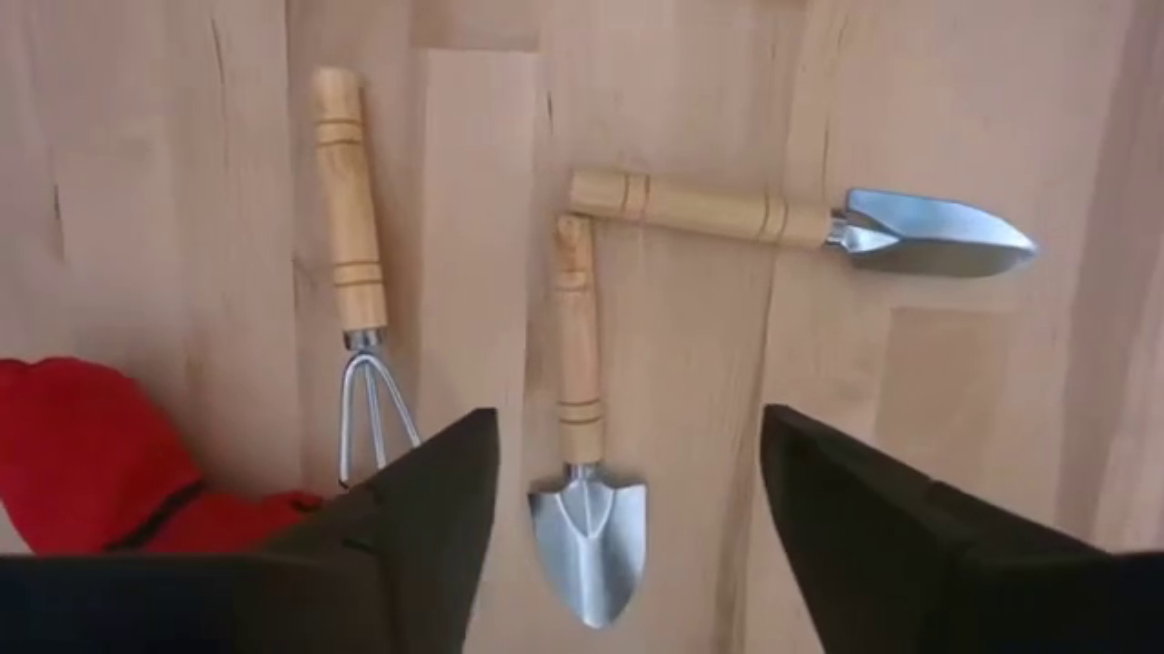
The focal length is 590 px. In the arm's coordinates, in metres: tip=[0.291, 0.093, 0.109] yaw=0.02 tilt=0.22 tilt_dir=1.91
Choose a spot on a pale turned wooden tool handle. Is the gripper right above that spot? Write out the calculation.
Pale turned wooden tool handle: at (579, 400)
Where the gripper would land: (626, 331)
Offset right in the picture ≈ -0.018 m
Offset up in the picture ≈ -0.026 m
Picture right, in the arm's axes = (cos(yaw), sin(yaw)) = (cos(0.02), sin(0.02)) = (1.000, 0.020)
Picture up, in the arm's axes = (-sin(yaw), cos(yaw)) = (-0.020, 1.000)
Move = offset right × picture right + offset up × picture up = -0.018 × (1.000, 0.020) + (-0.026) × (-0.020, 1.000) = (-0.017, -0.026) m
Goal = tip + move = (0.291, 0.093) + (-0.017, -0.026) = (0.274, 0.067) m
Distance to move = √((-0.017)² + (-0.026)²) = 0.031 m
Lined up (within 0.02 m)? 0.031 ≥ 0.02, so no
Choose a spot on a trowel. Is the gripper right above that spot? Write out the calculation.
Trowel: at (915, 235)
Where the gripper would land: (626, 331)
Offset right in the picture ≈ 0.105 m
Offset up in the picture ≈ 0.037 m
Picture right, in the arm's axes = (cos(yaw), sin(yaw)) = (cos(0.02), sin(0.02)) = (1.000, 0.020)
Picture up, in the arm's axes = (-sin(yaw), cos(yaw)) = (-0.020, 1.000)
Move = offset right × picture right + offset up × picture up = 0.105 × (1.000, 0.020) + 0.037 × (-0.020, 1.000) = (0.104, 0.039) m
Goal = tip + move = (0.291, 0.093) + (0.104, 0.039) = (0.395, 0.132) m
Distance to move = √(0.104² + 0.039²) = 0.111 m
Lined up (within 0.02 m)? 0.111 ≥ 0.02, so no
